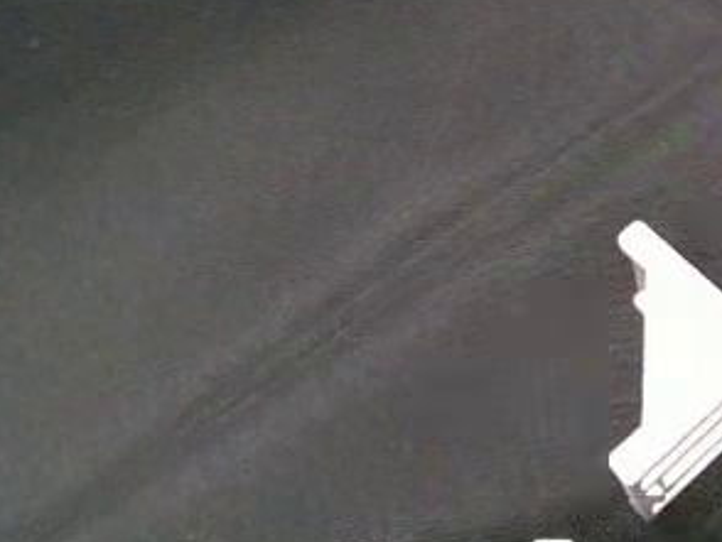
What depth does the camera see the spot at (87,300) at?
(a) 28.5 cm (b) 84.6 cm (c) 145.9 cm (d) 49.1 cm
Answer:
(a) 28.5 cm
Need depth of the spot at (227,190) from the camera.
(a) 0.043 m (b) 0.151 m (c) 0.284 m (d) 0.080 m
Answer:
(c) 0.284 m
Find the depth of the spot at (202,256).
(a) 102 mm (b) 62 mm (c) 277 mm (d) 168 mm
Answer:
(c) 277 mm
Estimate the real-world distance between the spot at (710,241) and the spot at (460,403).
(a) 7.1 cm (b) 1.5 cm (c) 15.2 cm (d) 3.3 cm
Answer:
(a) 7.1 cm
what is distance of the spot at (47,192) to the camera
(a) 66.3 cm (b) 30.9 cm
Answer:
(b) 30.9 cm
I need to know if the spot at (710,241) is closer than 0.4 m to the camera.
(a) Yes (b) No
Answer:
(a) Yes
